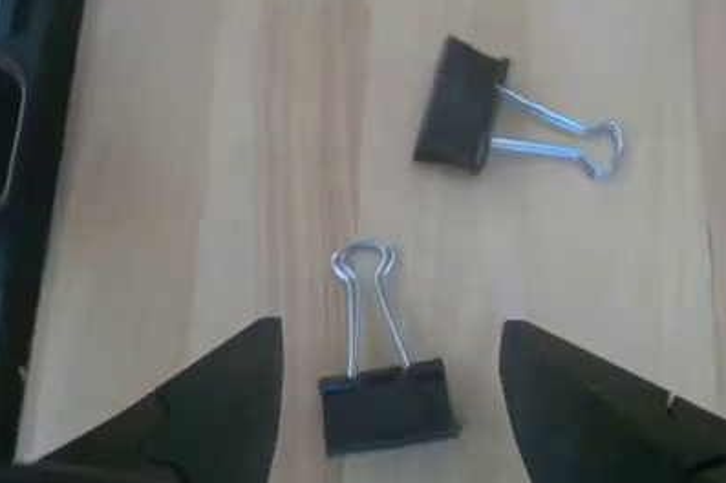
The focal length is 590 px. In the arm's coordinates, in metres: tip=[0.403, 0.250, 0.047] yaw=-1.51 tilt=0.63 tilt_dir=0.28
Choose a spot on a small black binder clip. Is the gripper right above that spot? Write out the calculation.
Small black binder clip: pixel (458, 139)
Spot straight below the gripper: (412, 369)
Offset right in the image ≈ 0.015 m
Offset up in the image ≈ 0.061 m
Image right, in the arm's axes = (cos(yaw), sin(yaw)) = (cos(-1.51), sin(-1.51)) = (0.061, -0.998)
Image up, in the arm's axes = (-sin(yaw), cos(yaw)) = (0.998, 0.061)
Move = offset right × image right + offset up × image up = 0.015 × (0.061, -0.998) + 0.061 × (0.998, 0.061) = (0.062, -0.011) m
Target = tip + move = (0.403, 0.250) + (0.062, -0.011) = (0.465, 0.239) m
Distance to move = √(0.062² + (-0.011)²) = 0.063 m
Lined up (within 0.02 m)? 0.063 ≥ 0.02, so no
